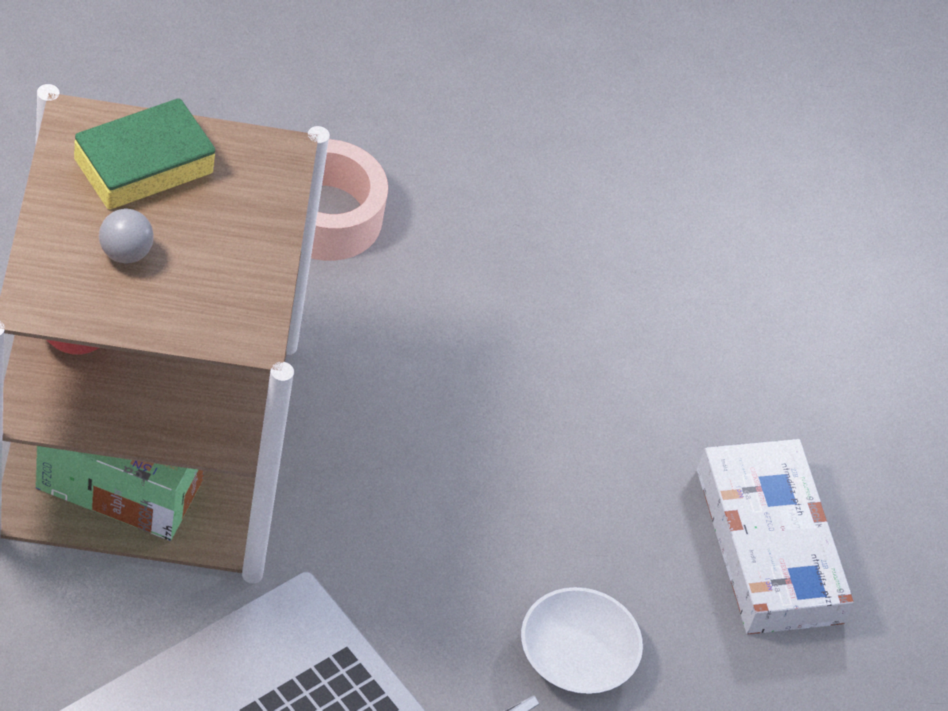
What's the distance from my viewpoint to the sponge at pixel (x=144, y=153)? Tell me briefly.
About 2.27 m.
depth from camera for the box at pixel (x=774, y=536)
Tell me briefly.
Maybe 2.49 m.
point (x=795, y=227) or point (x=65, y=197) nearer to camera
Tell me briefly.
point (x=65, y=197)
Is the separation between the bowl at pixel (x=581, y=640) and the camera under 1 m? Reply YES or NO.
NO
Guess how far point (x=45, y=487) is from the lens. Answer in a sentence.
It's 2.44 m away.
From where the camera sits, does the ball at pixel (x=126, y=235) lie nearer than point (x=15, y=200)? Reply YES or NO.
YES
